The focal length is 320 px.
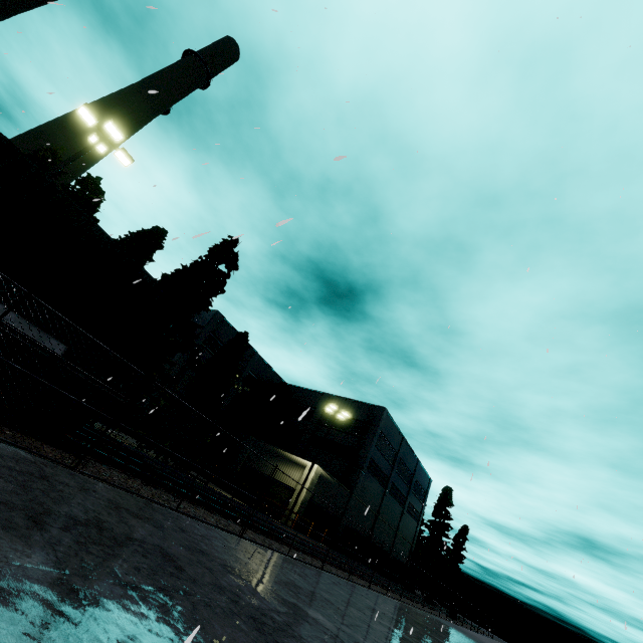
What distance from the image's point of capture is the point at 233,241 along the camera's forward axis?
2264cm

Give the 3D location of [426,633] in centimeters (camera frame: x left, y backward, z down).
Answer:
(-354, -1083, 1051)

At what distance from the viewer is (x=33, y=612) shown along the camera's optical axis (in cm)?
192

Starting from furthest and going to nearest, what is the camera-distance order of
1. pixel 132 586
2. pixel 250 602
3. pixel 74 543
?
pixel 250 602 > pixel 74 543 > pixel 132 586

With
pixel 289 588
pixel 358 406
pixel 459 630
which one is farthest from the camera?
pixel 358 406

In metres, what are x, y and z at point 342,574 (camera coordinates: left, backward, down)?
(-0.92, -14.42, 11.33)

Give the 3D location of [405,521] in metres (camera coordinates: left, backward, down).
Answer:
(-11.84, -45.38, 28.29)

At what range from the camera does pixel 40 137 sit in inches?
3068

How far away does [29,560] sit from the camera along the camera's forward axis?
2.40m

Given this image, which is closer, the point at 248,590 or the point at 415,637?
the point at 248,590

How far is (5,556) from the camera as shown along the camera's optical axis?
90.1 inches

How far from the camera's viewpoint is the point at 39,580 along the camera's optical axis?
2240 mm

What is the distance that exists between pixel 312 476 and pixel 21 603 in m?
27.9

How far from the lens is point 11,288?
6.18m

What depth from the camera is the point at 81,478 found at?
18.0 ft

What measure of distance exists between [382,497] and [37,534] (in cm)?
4209

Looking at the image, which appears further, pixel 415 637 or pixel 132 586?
pixel 415 637

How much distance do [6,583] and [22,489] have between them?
6.91ft

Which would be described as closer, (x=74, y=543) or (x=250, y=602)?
(x=74, y=543)

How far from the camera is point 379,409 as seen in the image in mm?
37844

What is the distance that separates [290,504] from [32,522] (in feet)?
88.5

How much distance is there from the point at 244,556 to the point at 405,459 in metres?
42.0

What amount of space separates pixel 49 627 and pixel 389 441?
41.1 m
